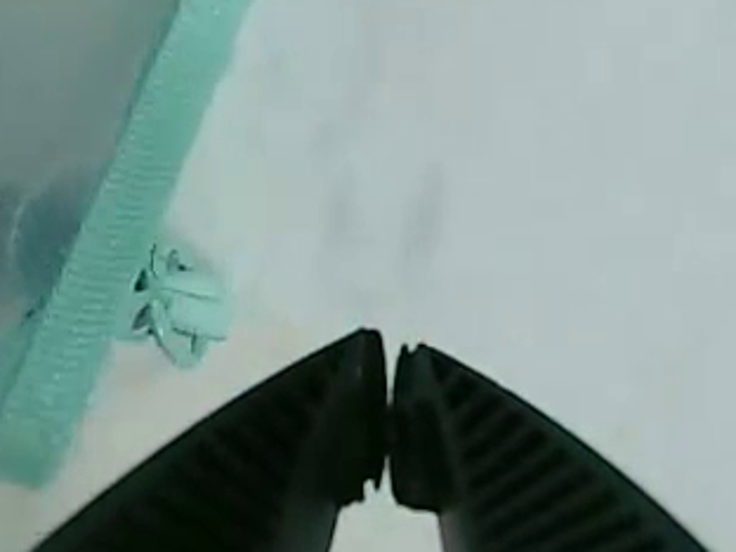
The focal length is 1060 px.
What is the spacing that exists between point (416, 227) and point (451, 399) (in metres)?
0.083

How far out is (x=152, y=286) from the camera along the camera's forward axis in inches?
7.65

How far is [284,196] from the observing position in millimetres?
195

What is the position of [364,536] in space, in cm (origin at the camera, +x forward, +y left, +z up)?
(20.8, 0.0, -5.0)

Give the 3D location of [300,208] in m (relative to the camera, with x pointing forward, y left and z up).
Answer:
(0.196, 0.012, 0.012)

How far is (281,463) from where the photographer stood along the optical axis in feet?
0.357

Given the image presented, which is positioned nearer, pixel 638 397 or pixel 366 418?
pixel 366 418

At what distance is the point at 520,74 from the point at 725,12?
0.146 feet

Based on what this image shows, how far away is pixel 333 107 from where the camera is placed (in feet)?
0.637

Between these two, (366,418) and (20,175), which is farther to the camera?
(20,175)

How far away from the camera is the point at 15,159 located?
0.188 m

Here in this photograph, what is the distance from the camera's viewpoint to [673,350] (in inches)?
8.30

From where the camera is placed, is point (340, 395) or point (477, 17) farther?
point (477, 17)

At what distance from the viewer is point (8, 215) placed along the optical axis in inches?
7.45

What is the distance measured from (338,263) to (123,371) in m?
0.043

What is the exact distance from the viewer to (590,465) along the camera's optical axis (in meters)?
0.105

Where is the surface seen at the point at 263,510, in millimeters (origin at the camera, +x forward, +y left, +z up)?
(102, 10, -22)

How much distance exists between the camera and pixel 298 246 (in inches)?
7.74

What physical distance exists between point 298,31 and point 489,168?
1.73 inches

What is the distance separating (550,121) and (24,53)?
96mm

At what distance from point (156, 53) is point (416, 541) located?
0.104 meters
